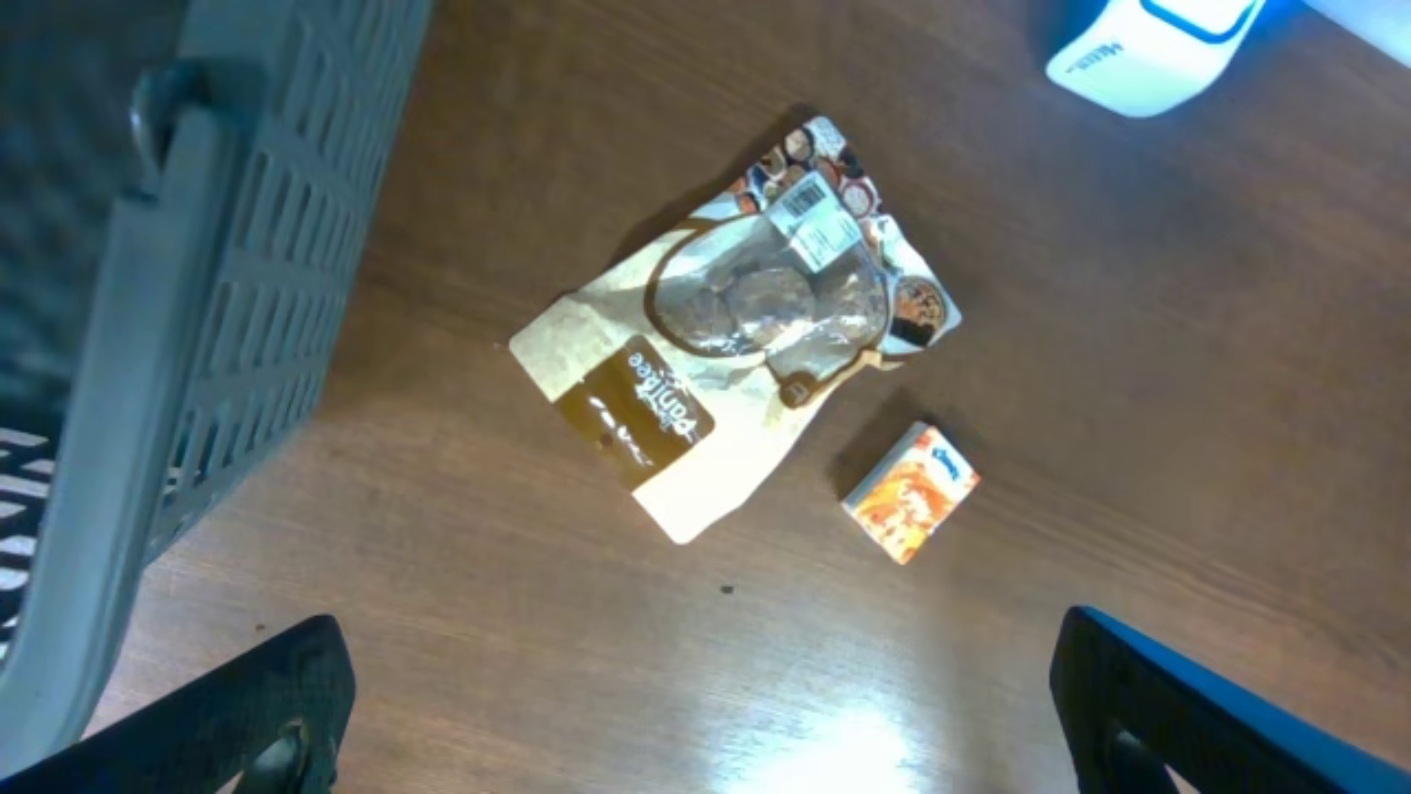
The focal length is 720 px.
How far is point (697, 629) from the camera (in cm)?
45.1
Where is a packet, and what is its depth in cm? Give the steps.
Pixel: (688, 360)
Opposite edges: (593, 442), (895, 224)
Span in pixels = sqrt((895 - 593)^2 + (442 - 224)^2) = 372 px
Real span: about 22.2 cm
Distance from the camera = focal length * real span / span in pixels = 720 * 22.2 / 372 = 43.0 cm
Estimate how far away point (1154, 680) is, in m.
0.076
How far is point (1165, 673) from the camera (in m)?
0.074
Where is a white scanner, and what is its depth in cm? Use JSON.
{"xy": [1158, 45], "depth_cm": 41.5}
